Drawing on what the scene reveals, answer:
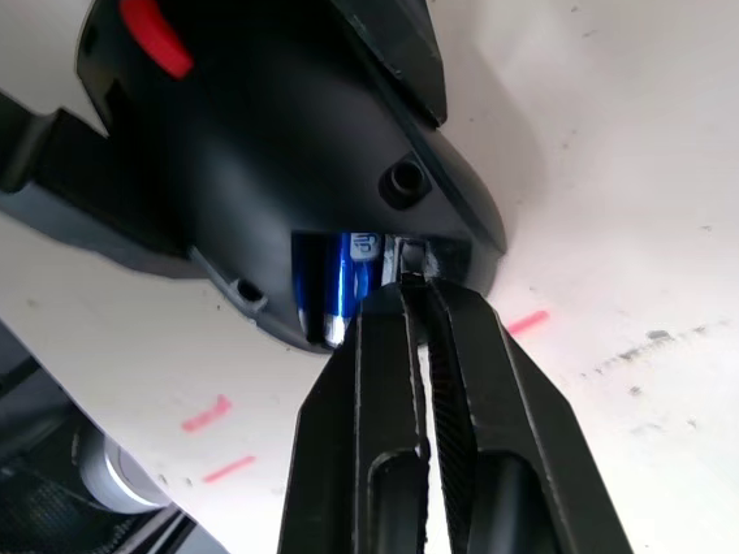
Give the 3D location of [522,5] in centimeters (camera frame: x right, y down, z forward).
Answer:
(3.3, -5.8, 10.8)

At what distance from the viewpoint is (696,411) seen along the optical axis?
0.470 ft

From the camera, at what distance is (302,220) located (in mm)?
100

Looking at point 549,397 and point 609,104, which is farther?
point 609,104

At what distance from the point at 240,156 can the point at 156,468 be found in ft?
0.456

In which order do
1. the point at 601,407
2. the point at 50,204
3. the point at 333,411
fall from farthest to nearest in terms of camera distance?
1. the point at 601,407
2. the point at 50,204
3. the point at 333,411

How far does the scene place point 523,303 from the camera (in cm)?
13.7

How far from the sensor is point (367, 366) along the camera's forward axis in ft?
0.229

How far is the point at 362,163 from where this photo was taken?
0.312 feet

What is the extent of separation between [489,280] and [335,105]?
0.057m

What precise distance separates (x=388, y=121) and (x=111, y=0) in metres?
0.060

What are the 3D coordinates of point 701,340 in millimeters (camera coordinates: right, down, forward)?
(87, 17, 135)

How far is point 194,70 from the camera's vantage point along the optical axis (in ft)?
0.313

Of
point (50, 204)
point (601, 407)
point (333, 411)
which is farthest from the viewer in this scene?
point (601, 407)

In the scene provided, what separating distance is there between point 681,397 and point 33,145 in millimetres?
166

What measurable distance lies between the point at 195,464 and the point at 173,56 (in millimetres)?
143

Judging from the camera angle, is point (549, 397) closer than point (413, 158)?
Yes

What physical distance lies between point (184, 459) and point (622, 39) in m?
0.183

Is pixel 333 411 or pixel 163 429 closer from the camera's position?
pixel 333 411

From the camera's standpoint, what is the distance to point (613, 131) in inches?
4.58

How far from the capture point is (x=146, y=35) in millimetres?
94

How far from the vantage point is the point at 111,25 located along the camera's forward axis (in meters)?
0.099

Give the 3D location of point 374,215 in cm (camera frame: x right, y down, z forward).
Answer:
(0.1, -1.2, 9.8)
